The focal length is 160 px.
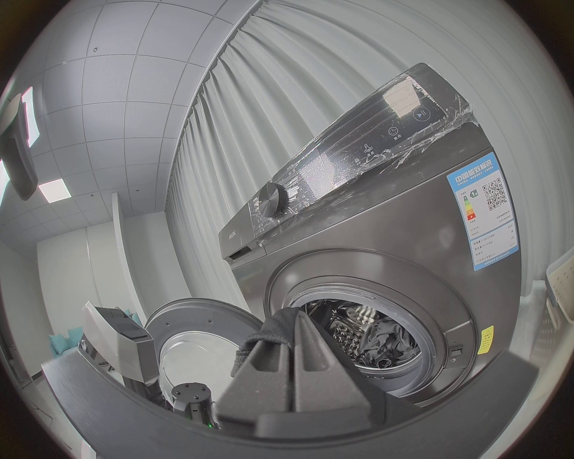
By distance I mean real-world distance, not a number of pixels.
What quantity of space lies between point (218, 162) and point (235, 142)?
11.67 inches

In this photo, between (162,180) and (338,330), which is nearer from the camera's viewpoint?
(338,330)

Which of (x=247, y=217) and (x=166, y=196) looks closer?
(x=247, y=217)

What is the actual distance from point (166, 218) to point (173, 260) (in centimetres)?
123.2

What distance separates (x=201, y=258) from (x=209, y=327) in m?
2.037

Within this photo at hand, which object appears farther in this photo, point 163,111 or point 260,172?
point 163,111

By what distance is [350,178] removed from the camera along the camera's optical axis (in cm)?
17.2

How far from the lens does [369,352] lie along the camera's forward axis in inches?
13.91

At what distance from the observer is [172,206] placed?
301.6 cm

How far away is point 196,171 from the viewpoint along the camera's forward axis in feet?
5.581

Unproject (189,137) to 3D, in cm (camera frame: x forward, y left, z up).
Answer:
(178.4, 138.4, 129.2)

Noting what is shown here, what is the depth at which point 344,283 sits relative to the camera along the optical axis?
0.232 meters

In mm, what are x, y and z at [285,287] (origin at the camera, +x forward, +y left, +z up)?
(328, 5, -127)

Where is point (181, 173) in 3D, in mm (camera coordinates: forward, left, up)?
(2170, 1736, 914)

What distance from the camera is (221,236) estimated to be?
0.451m

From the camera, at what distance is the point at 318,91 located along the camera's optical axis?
0.654 metres

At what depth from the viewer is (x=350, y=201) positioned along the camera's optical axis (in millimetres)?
186

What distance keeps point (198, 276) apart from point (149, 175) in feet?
7.486

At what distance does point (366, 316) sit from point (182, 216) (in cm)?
296.1

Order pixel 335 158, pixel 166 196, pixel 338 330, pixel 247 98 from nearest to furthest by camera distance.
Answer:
pixel 335 158, pixel 338 330, pixel 247 98, pixel 166 196

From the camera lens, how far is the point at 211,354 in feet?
1.040

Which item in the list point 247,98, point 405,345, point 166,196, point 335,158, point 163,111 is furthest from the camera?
point 166,196

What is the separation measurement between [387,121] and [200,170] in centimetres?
195.4
